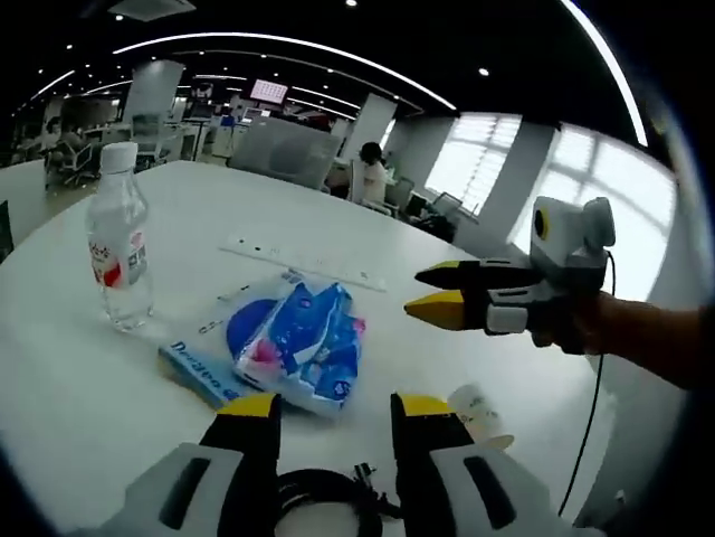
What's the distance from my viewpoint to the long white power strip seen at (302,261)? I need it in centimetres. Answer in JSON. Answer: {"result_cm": 38.1}
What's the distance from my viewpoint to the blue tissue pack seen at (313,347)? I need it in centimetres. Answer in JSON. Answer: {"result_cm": 22.4}
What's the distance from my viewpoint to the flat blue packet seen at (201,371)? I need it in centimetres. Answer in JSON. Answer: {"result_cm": 17.2}
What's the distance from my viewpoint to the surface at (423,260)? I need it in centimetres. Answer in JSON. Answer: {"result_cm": 56.5}
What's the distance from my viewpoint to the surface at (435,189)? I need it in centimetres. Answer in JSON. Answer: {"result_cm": 387.9}
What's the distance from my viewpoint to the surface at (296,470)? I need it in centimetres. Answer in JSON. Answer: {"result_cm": 13.6}
